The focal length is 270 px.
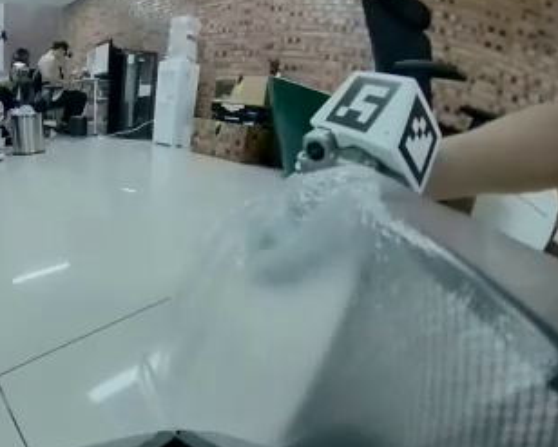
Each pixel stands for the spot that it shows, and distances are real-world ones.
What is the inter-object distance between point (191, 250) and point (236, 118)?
1.910 meters

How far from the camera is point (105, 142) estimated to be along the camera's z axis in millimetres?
2468

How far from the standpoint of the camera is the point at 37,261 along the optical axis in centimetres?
40.8

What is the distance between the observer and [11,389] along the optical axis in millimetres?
167

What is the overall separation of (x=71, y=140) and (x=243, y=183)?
230.2 centimetres

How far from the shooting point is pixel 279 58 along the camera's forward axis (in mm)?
2482

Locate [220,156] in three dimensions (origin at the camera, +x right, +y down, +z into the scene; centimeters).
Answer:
(-48.1, -59.2, 241.2)

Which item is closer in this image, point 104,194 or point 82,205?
point 82,205

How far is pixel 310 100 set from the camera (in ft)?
5.667

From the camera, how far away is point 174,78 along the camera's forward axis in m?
2.485

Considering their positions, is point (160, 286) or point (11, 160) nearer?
point (160, 286)

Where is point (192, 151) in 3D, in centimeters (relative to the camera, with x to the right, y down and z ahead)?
(-75.8, -70.1, 253.4)

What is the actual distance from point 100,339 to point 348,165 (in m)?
0.360

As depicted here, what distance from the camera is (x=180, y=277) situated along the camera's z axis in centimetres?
50.2

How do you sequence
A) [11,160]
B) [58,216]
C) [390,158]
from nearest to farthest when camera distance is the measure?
1. [390,158]
2. [58,216]
3. [11,160]

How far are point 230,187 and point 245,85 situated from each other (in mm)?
1251

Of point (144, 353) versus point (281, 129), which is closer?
point (144, 353)

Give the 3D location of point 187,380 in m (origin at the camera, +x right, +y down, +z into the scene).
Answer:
(-0.102, 0.189, 0.280)

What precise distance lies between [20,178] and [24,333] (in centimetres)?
115.1

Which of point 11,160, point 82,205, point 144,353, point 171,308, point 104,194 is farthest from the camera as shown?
point 11,160

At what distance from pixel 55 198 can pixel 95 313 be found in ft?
2.263

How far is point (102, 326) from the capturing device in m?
0.317

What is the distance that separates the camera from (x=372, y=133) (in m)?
0.218
